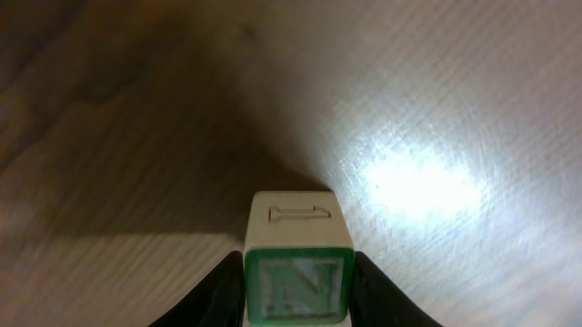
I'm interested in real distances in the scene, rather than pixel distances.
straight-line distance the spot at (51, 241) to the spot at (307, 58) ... 4.4 inches
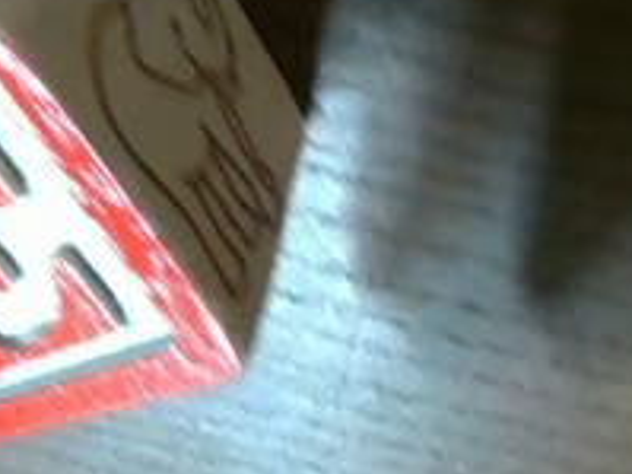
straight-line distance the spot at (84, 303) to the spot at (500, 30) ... 1.6 inches
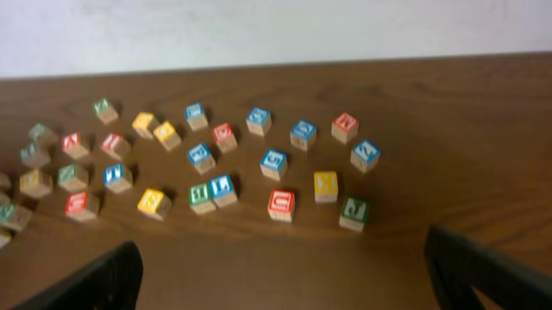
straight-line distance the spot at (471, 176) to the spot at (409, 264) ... 6.2 inches
